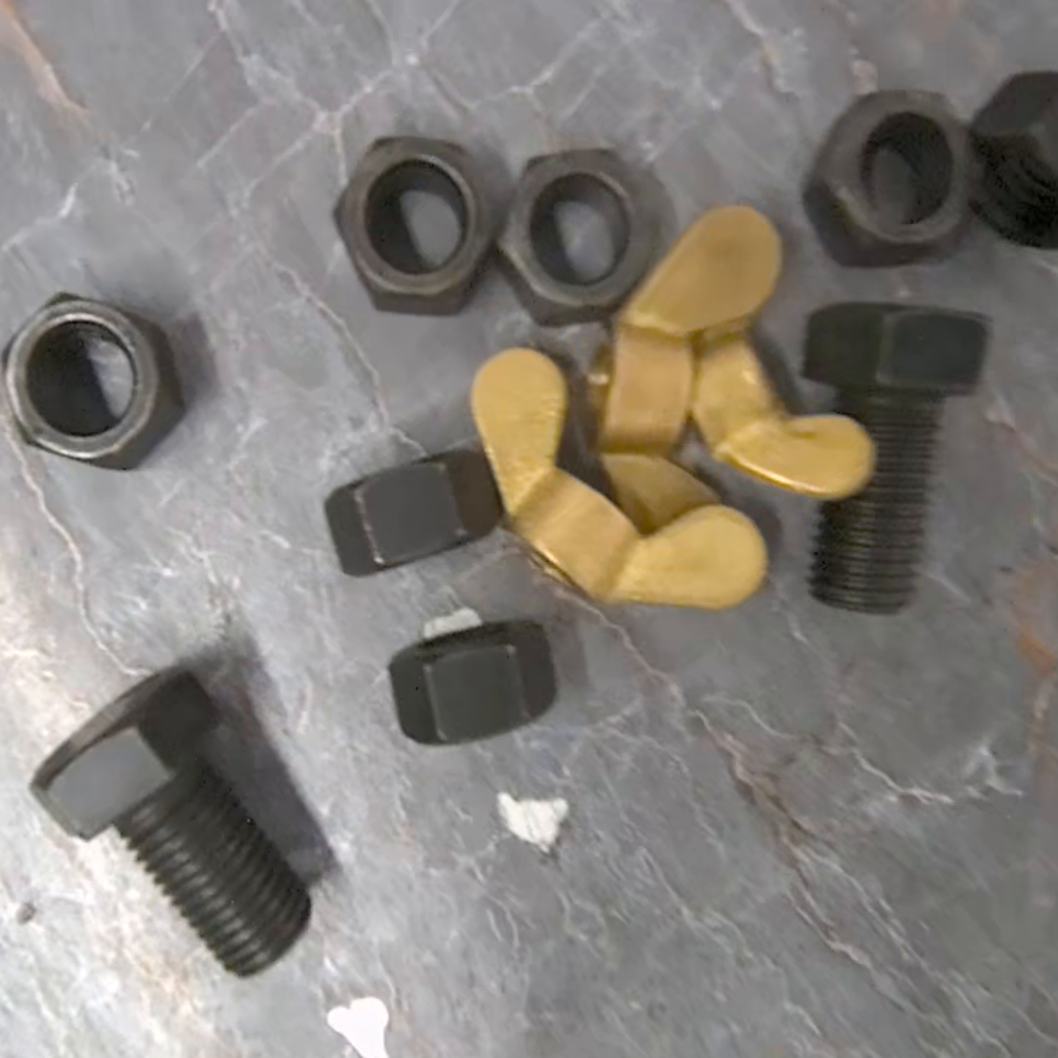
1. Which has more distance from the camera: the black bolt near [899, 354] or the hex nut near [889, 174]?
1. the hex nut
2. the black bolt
1
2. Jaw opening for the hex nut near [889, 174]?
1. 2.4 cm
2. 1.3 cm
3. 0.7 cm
1
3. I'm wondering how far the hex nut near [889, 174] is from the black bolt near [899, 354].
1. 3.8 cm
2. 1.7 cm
1
